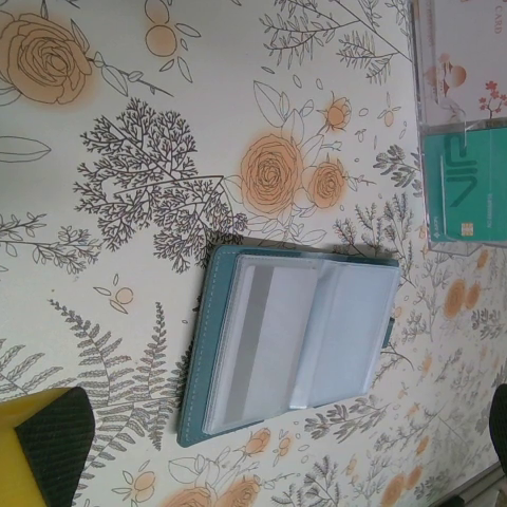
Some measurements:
Q1. From the camera's view, if the gripper moved a little rightward, would the space between it and the teal card @ (470, 166) get smaller or larger?
A1. Smaller.

Q2. If the image were cropped to keep only x >= width / 2, would the teal card @ (470, 166) be cut out?
A2. No.

